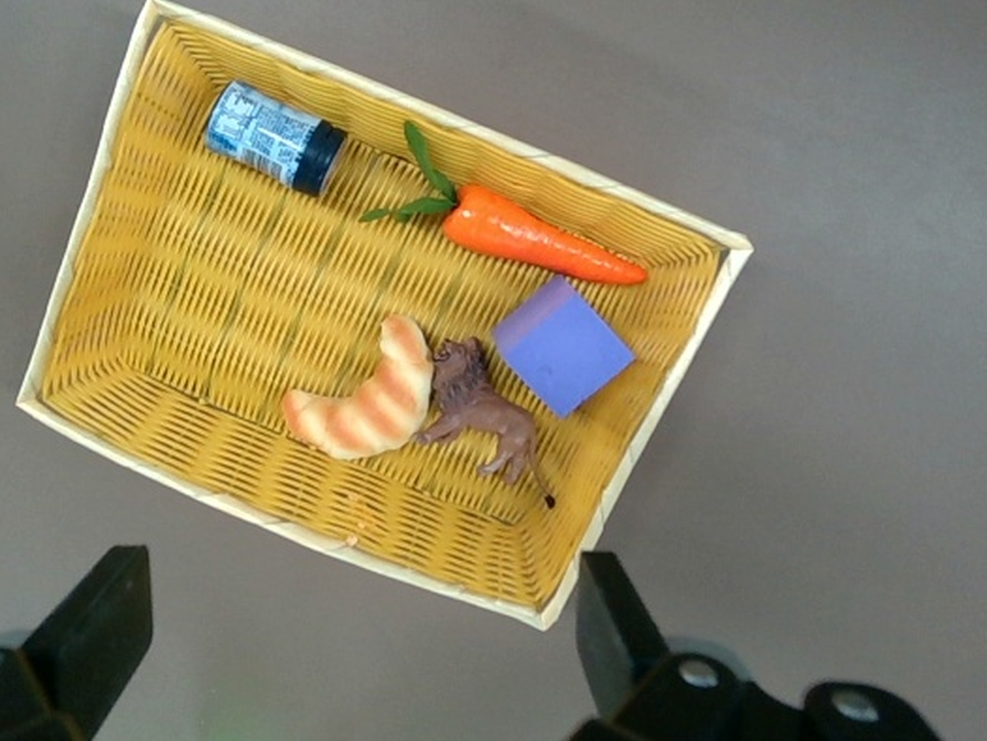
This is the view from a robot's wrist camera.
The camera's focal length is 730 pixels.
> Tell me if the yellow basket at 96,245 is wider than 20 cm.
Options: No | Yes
Yes
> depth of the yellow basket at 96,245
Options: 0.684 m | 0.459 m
0.459 m
